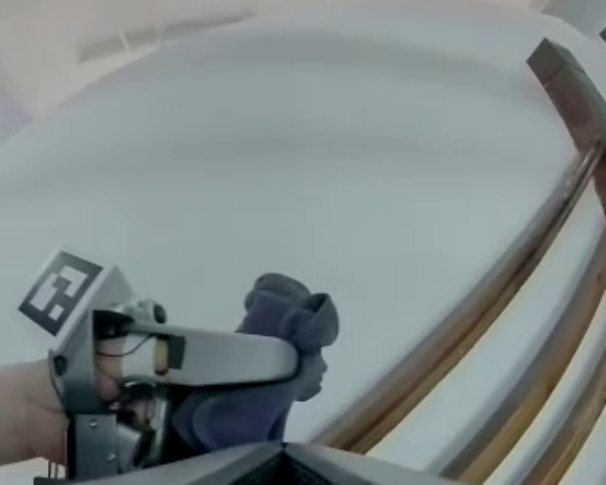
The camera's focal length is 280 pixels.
Input: what depth is the point at [510, 316] at
I need it in millimetres.
Output: 495 millimeters
Input: what depth is the point at [203, 223] at
I need it in millimetres.
Output: 503 millimeters
Input: what depth is the point at [43, 394] at
I need it in millimetres.
Output: 114 millimeters
Input: what depth is the point at [428, 88] at
I need it in millimetres.
Output: 734 millimeters
Input: what depth is the point at [223, 71] at
I need it in millimetres.
Output: 670 millimeters
Input: what depth is the point at [333, 65] at
I need it in millimetres.
Output: 716 millimeters
Input: Determine whether the point at [389, 223] is positioned at a distance of less than 1100 millimeters from the camera.
Output: Yes
Input: What's the spatial distance between the point at [43, 394] and the point at [428, 88], in millimetres?
Output: 949 millimeters
